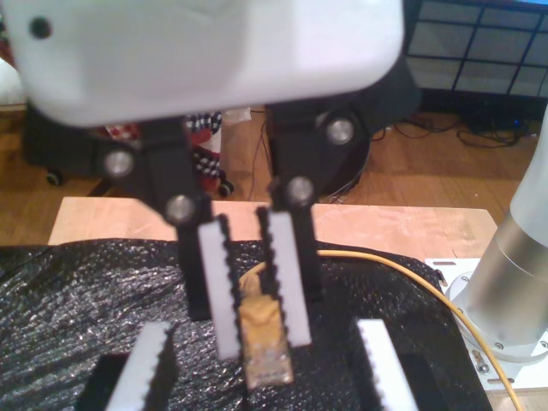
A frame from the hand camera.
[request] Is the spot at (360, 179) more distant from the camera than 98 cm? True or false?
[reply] True.
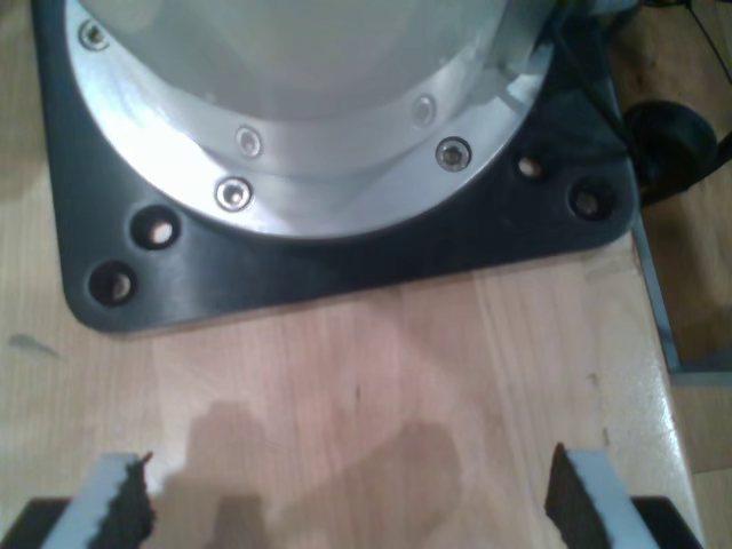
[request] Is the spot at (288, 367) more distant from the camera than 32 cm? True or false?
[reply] False.
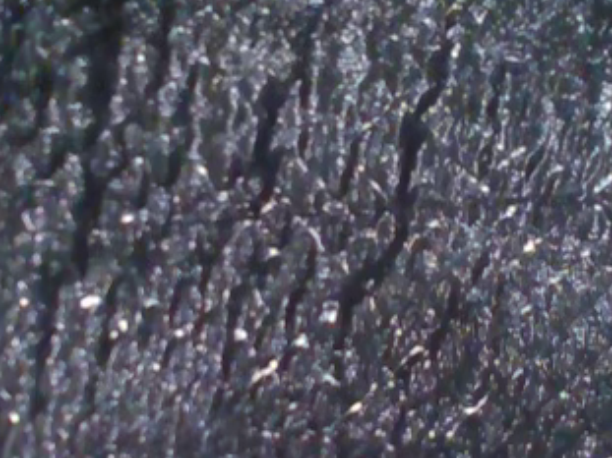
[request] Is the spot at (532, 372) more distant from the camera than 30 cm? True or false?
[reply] False.
